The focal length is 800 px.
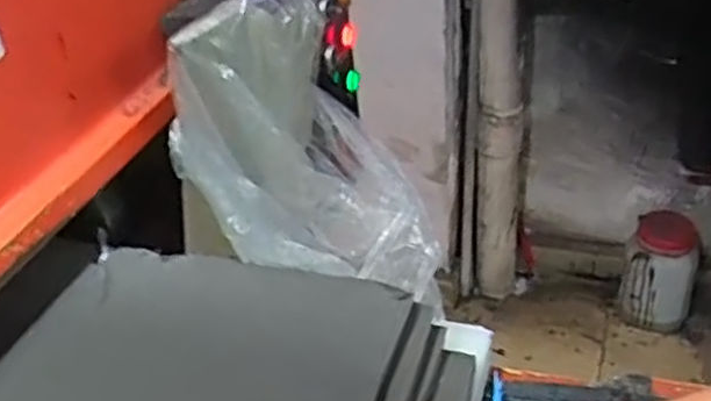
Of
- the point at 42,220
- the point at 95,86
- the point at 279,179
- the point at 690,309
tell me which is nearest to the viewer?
the point at 42,220

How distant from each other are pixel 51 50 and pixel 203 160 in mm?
146

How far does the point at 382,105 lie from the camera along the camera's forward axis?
183.1 centimetres

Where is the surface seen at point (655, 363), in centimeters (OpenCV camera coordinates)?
(75.9, 41.1, 198.2)

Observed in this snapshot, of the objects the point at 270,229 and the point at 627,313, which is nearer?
the point at 270,229

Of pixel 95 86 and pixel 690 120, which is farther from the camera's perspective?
pixel 690 120

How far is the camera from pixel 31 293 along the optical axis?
0.663m

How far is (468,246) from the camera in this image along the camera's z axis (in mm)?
2101

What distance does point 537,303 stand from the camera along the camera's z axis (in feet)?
7.013

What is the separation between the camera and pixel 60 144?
628 mm

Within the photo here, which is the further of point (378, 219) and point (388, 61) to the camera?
point (388, 61)

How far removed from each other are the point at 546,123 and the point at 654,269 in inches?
17.20

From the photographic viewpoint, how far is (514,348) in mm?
2024

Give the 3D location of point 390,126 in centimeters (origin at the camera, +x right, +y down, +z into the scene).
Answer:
(8.4, -17.5, 187.0)

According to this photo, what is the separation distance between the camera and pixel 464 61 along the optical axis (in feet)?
5.811

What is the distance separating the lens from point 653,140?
191.6 centimetres

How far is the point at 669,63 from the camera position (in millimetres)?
1735

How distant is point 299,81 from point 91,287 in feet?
0.930

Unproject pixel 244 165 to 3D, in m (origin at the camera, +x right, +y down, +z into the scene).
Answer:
(-0.095, -0.030, 0.690)

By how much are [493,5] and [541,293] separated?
848 millimetres

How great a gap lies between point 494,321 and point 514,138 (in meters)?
0.529

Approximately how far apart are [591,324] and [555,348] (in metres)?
0.113

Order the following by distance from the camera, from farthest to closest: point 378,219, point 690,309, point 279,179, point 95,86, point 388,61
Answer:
point 690,309 > point 388,61 > point 378,219 > point 279,179 > point 95,86
